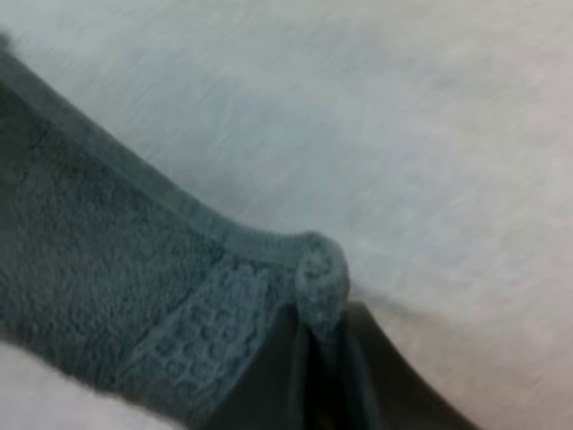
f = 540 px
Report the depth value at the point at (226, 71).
I'd say 49.9 cm.

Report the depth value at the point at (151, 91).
I'd say 49.4 cm.

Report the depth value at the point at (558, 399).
I'd say 37.5 cm.

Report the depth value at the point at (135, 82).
I'd say 49.8 cm.

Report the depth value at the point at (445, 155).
I'd say 45.4 cm.

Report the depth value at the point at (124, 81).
I'd say 49.9 cm.

